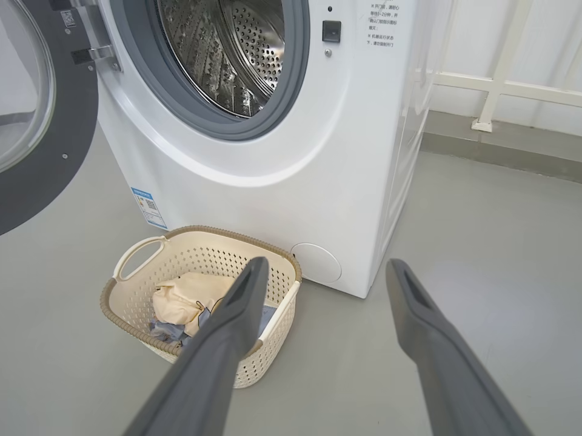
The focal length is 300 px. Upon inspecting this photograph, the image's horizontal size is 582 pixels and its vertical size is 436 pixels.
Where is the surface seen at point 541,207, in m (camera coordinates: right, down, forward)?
(0.699, -0.030, 0.787)

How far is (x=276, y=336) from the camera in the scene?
411 millimetres

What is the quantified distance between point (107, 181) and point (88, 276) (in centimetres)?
42.3

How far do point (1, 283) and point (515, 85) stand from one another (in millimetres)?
1460

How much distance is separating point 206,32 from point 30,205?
399 mm

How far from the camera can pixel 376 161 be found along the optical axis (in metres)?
0.374

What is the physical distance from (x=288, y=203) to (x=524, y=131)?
1028 millimetres

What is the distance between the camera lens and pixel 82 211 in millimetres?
866

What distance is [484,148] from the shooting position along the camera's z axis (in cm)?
98.1

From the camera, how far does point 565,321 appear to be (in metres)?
0.509

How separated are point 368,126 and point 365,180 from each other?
0.247ft

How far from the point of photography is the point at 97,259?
71.5 cm

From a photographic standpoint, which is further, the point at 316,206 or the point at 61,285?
the point at 61,285

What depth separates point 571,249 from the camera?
2.144 ft

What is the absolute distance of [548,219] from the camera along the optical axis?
0.742m

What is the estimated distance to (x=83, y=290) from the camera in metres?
0.644

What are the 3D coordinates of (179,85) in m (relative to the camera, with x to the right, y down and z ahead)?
(-0.184, -0.221, 0.515)

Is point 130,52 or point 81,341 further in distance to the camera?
point 81,341

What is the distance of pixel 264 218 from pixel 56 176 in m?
0.330

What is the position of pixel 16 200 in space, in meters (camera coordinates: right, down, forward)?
(-0.399, -0.025, 0.459)

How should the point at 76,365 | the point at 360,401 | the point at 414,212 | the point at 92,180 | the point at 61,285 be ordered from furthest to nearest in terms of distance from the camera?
the point at 92,180 → the point at 414,212 → the point at 61,285 → the point at 76,365 → the point at 360,401

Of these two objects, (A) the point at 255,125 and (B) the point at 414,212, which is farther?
(B) the point at 414,212

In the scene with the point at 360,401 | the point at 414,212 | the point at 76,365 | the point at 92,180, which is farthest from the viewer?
the point at 92,180
